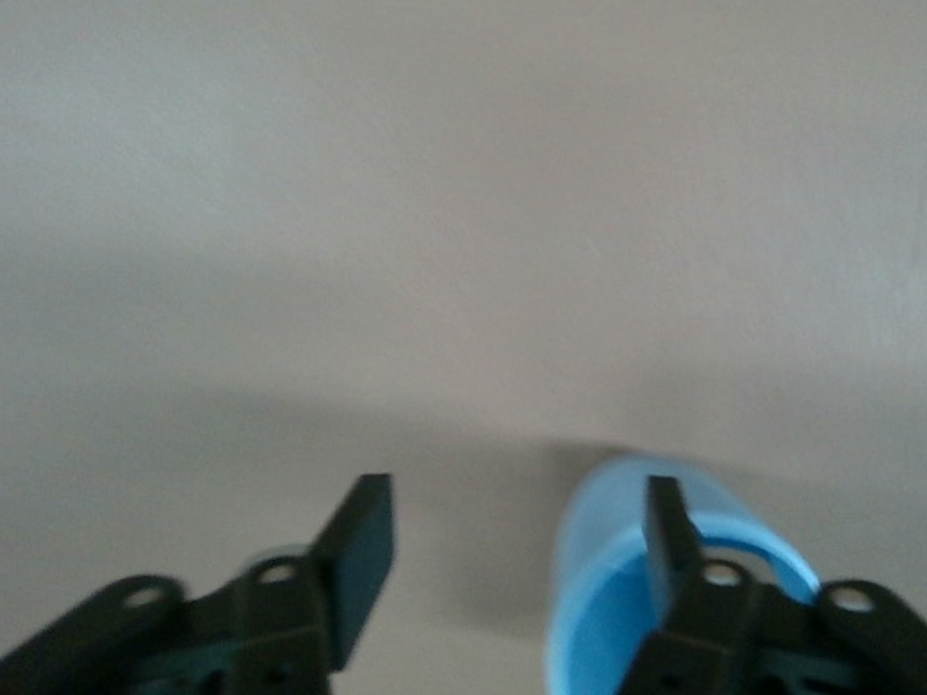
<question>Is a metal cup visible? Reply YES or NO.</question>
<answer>NO</answer>
